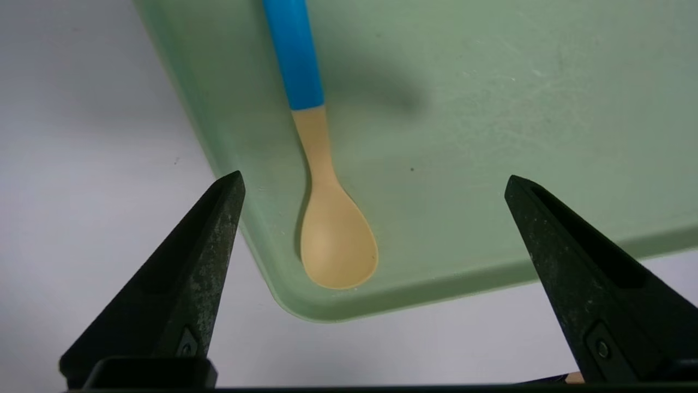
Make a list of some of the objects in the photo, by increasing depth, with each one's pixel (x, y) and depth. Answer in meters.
- green tray: [433, 106]; 0.161 m
- wooden spoon: [338, 247]; 0.189 m

